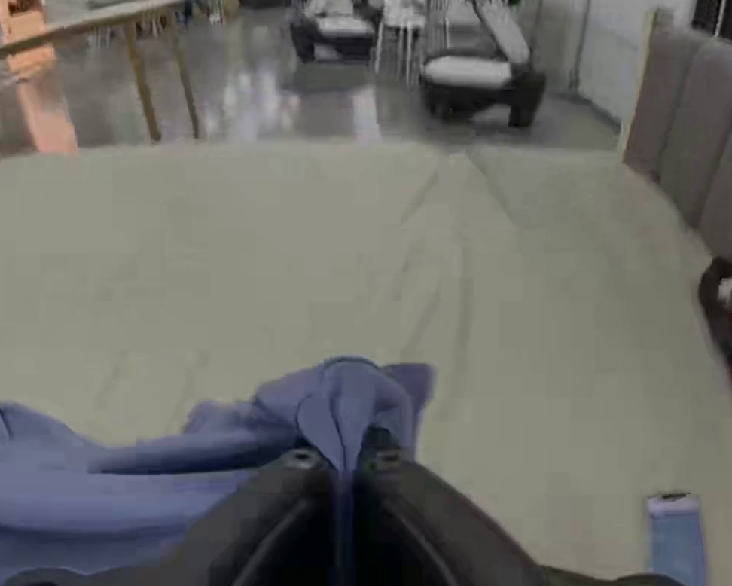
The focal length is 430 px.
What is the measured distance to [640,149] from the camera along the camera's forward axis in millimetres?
799

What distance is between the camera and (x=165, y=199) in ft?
2.316

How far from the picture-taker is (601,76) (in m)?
2.364

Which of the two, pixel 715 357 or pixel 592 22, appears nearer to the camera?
pixel 715 357

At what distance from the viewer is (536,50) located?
3116mm

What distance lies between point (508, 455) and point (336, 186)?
0.540 m

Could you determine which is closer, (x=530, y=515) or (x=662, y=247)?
(x=530, y=515)

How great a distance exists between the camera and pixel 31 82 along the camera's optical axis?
398.5cm

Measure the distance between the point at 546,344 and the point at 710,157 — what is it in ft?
1.649

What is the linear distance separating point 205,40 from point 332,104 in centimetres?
348.8

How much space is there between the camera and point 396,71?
307.1 cm

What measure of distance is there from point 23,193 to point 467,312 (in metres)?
0.951

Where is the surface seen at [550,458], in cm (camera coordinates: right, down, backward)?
(17.7, 16.2, -37.2)

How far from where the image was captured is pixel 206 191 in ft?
2.387

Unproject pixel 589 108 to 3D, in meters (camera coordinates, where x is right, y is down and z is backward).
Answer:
(1.615, -1.280, -2.602)

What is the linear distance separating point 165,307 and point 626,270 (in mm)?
658

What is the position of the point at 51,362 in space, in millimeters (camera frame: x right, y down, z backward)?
(-377, 93, -422)

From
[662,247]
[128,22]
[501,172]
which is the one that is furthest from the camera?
[128,22]

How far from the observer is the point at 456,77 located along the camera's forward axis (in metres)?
2.014

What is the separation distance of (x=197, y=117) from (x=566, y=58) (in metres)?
2.683

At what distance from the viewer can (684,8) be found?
4.888 feet

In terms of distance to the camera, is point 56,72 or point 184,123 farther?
point 56,72

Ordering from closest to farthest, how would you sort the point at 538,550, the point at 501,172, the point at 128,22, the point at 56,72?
the point at 538,550 → the point at 501,172 → the point at 128,22 → the point at 56,72
